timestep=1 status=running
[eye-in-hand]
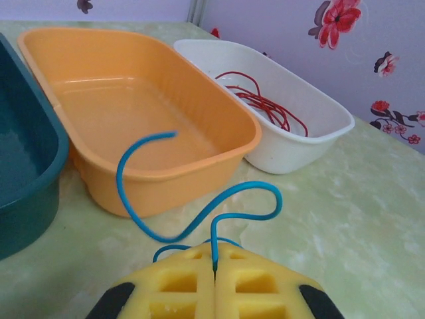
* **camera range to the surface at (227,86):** 43.3 cm
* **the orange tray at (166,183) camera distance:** 17.7 cm
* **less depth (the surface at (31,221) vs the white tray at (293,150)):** the surface at (31,221)
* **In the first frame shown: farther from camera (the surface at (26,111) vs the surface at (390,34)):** the surface at (390,34)
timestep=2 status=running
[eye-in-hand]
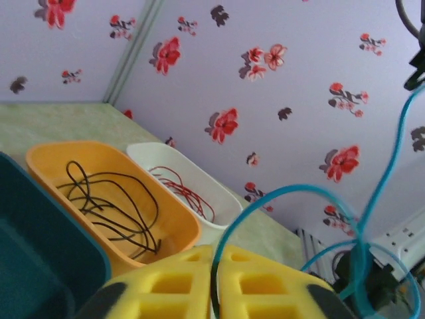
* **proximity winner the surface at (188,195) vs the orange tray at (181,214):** the orange tray at (181,214)
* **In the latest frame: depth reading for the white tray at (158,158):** 58.1 cm
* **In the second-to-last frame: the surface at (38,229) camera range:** 16.2 cm
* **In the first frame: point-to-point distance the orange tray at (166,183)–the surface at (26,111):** 13.8 cm
